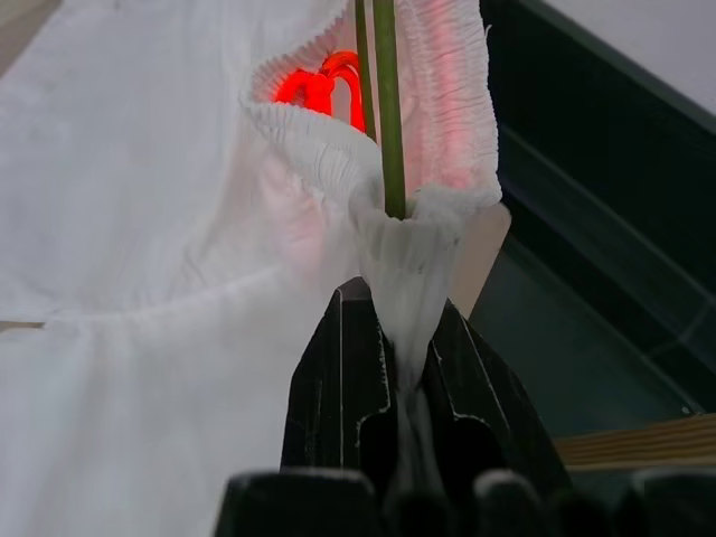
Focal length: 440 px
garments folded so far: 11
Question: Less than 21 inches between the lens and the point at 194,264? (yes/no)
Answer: yes

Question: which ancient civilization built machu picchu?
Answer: the inca built machu picchu.

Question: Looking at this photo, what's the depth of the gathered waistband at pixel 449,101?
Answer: 4.3 inches

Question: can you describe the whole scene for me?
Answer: a black two-fingered gripper is pinching the ruffled edge of some white fabric. green stems and a bright red-orange object show in the fabric's opening. there's a dark surface on the right and a bit of wood near the lower right edge.

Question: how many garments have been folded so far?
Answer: 11 garments have been folded so far.

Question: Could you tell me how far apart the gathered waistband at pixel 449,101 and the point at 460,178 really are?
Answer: 0.8 inches

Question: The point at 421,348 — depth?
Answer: 2.6 inches

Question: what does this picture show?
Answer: it's a close view of a robot gripper tugging at a piece of white material with an elastic-looking edge.

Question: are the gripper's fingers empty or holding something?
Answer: they're holding a bunched-up bit of white cloth.

